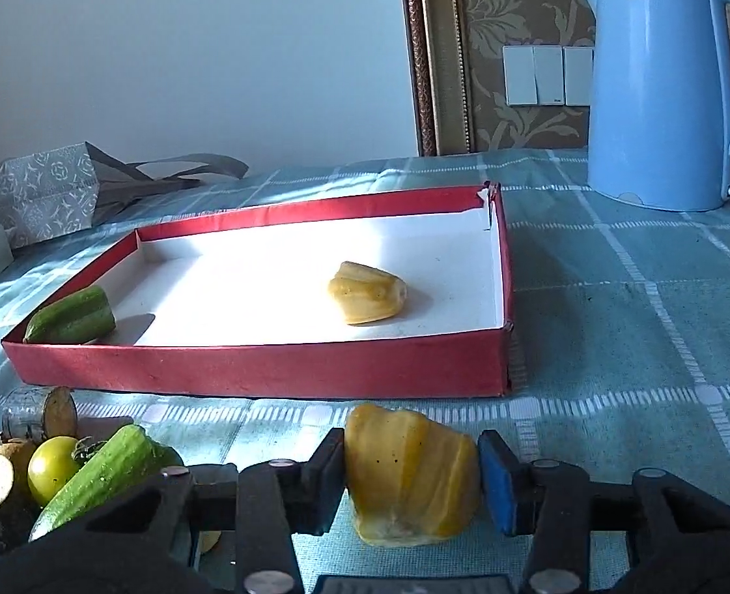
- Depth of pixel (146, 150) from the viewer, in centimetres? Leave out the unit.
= 81.5
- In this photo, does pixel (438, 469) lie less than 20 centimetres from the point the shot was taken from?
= Yep.
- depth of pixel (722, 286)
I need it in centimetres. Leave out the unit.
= 24.5
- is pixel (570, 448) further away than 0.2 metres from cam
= Nope.
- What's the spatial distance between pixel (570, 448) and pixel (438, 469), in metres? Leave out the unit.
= 0.077
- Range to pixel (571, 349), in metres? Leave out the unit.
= 0.222
